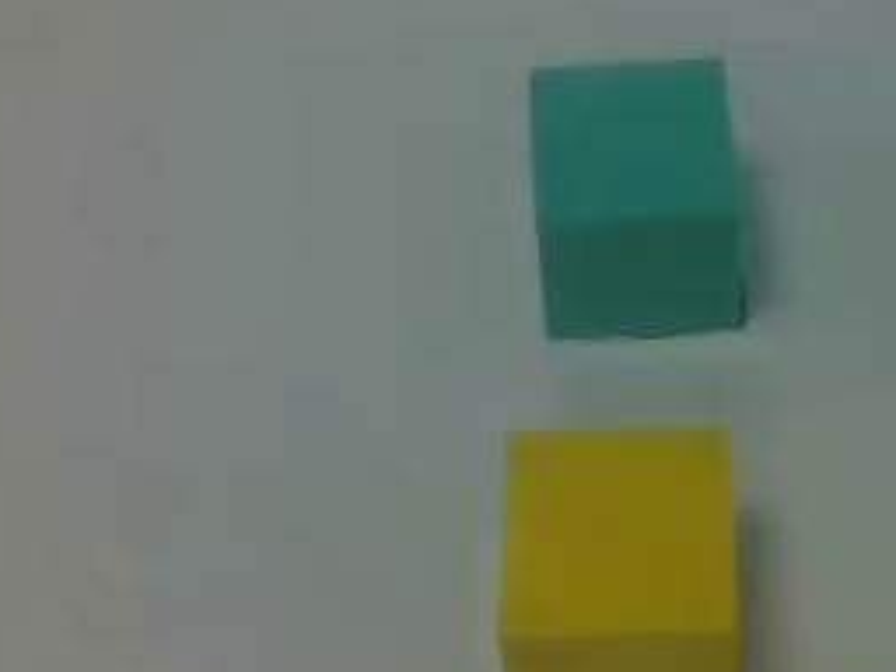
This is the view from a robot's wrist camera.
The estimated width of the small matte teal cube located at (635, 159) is 3.9 centimeters.
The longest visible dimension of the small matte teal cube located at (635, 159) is 5.6 centimeters.
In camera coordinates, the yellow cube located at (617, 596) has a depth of 36.0 centimeters.
